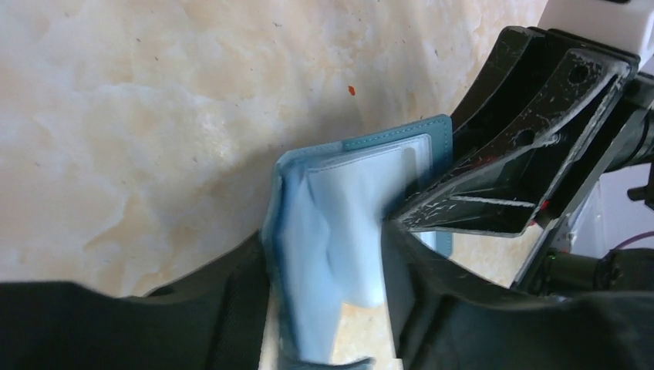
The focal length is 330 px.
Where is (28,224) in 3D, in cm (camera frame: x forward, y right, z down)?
(12.4, -11.5, 1.5)

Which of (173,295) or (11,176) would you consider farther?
(11,176)

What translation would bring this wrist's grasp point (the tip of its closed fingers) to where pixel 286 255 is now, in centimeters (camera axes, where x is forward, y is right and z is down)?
(0.0, -2.1, 1.2)

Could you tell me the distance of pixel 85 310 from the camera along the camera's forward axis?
0.114 feet

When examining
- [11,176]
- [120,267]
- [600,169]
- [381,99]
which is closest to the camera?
[11,176]

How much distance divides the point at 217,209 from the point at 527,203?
0.165 m

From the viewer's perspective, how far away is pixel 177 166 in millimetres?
157

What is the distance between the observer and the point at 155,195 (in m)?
0.152

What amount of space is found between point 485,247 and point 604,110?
0.249 meters

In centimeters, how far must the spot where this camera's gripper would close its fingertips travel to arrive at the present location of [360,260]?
5.1

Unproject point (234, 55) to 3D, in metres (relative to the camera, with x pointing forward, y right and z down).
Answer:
(0.172, -0.051, -0.067)

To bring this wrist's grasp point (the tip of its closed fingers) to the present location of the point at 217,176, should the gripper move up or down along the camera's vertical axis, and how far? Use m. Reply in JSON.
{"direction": "up", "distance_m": 0.024}

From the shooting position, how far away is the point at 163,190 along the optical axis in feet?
0.506

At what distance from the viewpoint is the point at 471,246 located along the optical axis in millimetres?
348

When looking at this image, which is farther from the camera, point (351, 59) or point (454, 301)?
point (351, 59)

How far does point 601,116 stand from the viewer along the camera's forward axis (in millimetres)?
149

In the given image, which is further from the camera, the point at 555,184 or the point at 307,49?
the point at 307,49

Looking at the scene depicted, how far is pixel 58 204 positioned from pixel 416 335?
0.141 m

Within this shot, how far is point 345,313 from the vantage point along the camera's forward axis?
9.26 inches

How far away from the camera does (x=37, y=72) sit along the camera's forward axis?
4.87 inches

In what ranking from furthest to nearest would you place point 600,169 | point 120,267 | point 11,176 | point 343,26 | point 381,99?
point 381,99 > point 343,26 > point 600,169 > point 120,267 > point 11,176

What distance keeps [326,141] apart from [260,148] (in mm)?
48

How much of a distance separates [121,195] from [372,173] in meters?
0.117

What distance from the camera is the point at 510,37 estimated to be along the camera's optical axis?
0.175m

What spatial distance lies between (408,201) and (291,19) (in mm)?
124

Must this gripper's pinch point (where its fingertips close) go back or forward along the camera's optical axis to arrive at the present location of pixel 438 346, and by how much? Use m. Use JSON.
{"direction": "back", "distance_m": 0.083}

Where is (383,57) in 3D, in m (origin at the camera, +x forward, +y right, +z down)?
(0.244, 0.038, -0.094)
